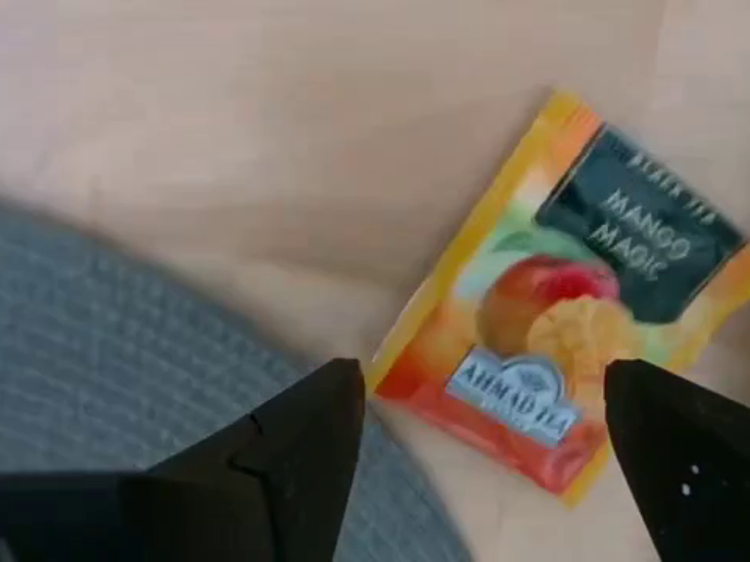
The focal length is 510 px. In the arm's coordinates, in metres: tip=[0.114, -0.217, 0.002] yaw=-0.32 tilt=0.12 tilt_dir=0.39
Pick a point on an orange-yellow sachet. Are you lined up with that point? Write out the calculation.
Orange-yellow sachet: at (577, 342)
Where the gripper would land: (480, 359)
Offset right in the picture ~ 0.022 m
Offset up in the picture ~ 0.004 m
Picture right, in the arm's axes = (cos(yaw), sin(yaw)) = (cos(-0.32), sin(-0.32)) = (0.949, -0.315)
Picture up, in the arm's axes = (-sin(yaw), cos(yaw)) = (0.315, 0.949)
Move = offset right * picture right + offset up * picture up = 0.022 * (0.949, -0.315) + 0.004 * (0.315, 0.949) = (0.022, -0.003) m
Target = tip + move = (0.114, -0.217) + (0.022, -0.003) = (0.136, -0.220) m
Distance to move = sqrt(0.022**2 + (-0.003)**2) = 0.022 m
Lined up (within 0.02 m)? 0.022 >= 0.02, so no
